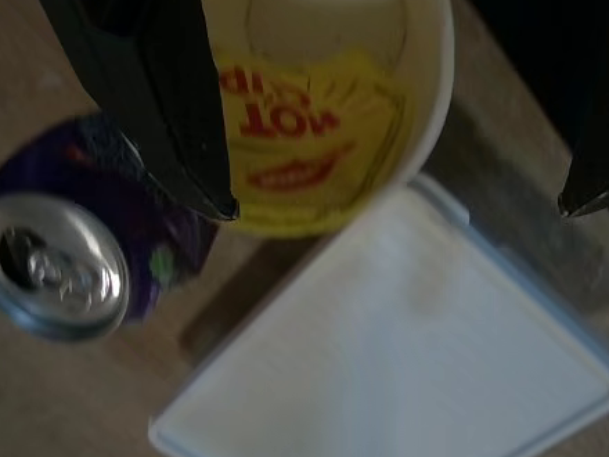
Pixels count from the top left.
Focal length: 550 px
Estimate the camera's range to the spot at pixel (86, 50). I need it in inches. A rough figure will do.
3in.

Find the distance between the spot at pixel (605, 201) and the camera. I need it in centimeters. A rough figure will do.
10cm.

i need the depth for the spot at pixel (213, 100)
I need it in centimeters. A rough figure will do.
10cm.

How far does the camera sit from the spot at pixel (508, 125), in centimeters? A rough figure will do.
28cm.

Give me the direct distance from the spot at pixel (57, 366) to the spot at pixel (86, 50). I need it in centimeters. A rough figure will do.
37cm.

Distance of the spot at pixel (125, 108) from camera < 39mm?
No.

